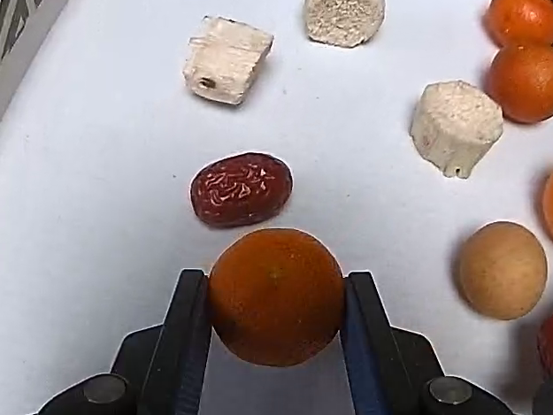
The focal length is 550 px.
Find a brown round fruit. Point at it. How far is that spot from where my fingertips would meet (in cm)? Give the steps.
Where the fingertips would meet: at (272, 302), depth ≈ 13.1 cm
Brown round fruit: at (277, 286), depth ≈ 10.9 cm
Forward = object depth - fingertip depth = 10.9 - 13.1 = -2.2 cm
Right of the fingertips ≈ 0.1 cm
Down from the fingertips ≈ -0.9 cm
Straight-line distance = √(forward² + right² + down²) = √((-2.2)² + 0.1² + (-0.9)²) = 2.4 cm
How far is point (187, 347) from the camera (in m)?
0.09
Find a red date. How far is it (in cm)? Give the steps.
Pixel: (237, 190)
Edges: (191, 198), (292, 181)
Size in the image = √((292 - 191)² + (198 - 181)²) = 102 px
Physical size ≈ 2.9 cm
Distance from the camera = focal length × physical size / size in the image = 550 × 2.9 / 102 = 15.6 cm
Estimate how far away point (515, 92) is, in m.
0.18
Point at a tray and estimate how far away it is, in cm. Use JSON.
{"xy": [31, 230], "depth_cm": 14.5}
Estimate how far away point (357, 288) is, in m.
0.11
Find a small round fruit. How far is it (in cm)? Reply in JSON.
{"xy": [503, 266], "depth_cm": 13.5}
